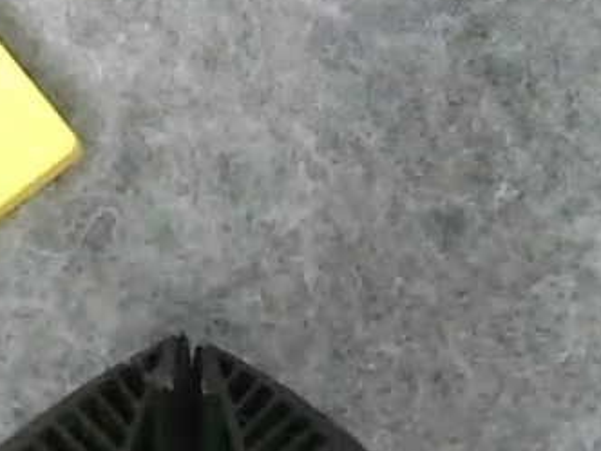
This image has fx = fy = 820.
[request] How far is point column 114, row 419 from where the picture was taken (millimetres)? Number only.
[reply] 107
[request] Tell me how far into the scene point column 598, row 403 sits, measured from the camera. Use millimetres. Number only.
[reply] 145
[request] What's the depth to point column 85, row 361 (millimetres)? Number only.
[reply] 129
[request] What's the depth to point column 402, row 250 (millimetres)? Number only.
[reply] 141
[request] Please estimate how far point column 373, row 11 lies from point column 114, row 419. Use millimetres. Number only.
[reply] 81
